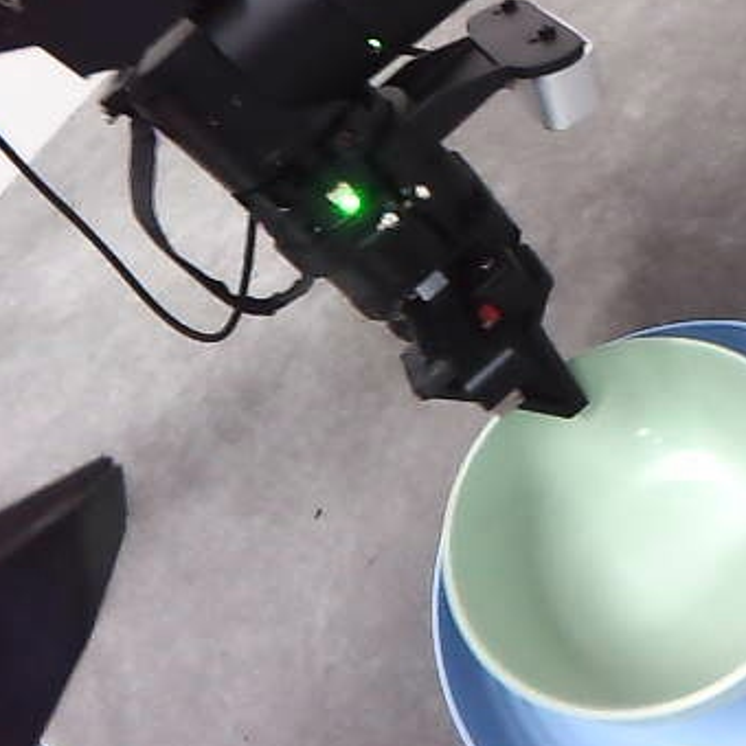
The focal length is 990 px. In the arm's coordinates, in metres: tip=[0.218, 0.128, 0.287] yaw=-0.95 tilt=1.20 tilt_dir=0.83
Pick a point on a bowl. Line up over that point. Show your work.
Bowl: pixel (635, 527)
Going straight down, the gripper lands: below the image
Error right in the image ≈ -0.054 m
Error up in the image ≈ 0.120 m
Image right, in the arm's axes = (cos(yaw), sin(yaw)) = (cos(-0.95), sin(-0.95)) = (0.582, -0.813)
Image up, in the arm's axes = (-sin(yaw), cos(yaw)) = (0.813, 0.582)
Move = error right * image right + error up * image up = -0.054 * (0.582, -0.813) + 0.120 * (0.813, 0.582) = (0.066, 0.114) m
New position = tip + move = (0.218, 0.128) + (0.066, 0.114) = (0.284, 0.242) m
Distance to move = sqrt(0.066^2 + 0.114^2) = 0.132 m
Lined up to begin with (within 0.02 m)? 0.132 >= 0.02, so no
